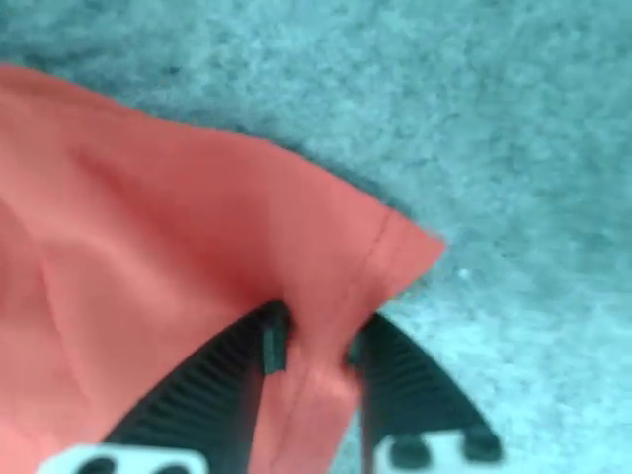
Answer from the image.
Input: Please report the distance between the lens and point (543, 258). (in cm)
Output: 13.2 cm or so.
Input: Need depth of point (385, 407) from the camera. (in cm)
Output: It's roughly 8.9 cm from the lens.
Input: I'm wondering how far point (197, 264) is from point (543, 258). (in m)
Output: I get 0.104 m.
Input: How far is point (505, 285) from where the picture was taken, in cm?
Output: About 13.6 cm from the camera.
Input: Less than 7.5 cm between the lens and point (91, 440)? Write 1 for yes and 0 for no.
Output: 0
